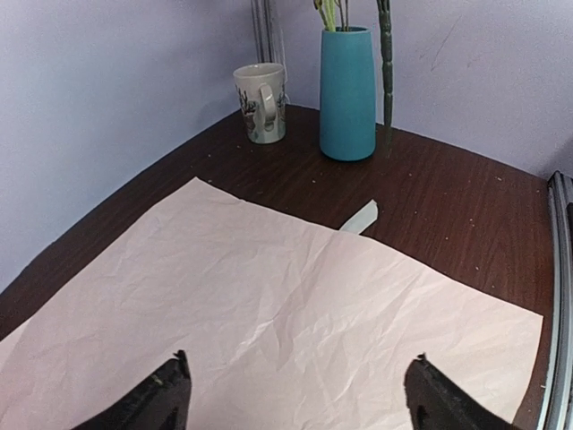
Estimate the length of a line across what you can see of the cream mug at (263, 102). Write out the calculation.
Actual span ≈ 8.1 cm
Endpoints: (240, 104), (285, 102)
Span in pixels = √((285 − 240)² + (104 − 102)²) = 45 px
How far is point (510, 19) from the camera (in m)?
0.35
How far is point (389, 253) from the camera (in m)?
0.31
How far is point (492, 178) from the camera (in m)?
0.45
